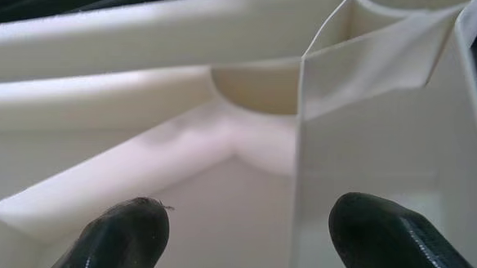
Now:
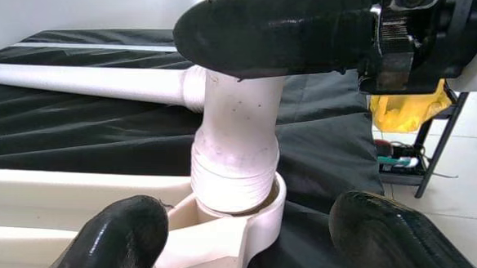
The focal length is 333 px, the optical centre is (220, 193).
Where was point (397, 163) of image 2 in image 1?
out of view
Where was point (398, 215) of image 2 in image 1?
on the gripper
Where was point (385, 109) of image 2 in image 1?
out of view
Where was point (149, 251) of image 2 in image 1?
on the gripper
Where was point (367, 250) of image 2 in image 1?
on the gripper
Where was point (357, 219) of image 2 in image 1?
on the gripper
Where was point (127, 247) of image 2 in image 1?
on the gripper
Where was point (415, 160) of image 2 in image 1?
out of view
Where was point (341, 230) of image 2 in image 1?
on the gripper
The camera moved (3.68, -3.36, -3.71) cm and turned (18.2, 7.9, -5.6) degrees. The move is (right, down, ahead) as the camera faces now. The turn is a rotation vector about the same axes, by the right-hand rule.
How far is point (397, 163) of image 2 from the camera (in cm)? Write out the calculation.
In image 1: out of view, so can't triangulate
Depth by eye ~ 97.4 cm
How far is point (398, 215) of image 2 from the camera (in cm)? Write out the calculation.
In image 1: it moves with the camera, so can't triangulate
Depth by eye ~ 7.4 cm
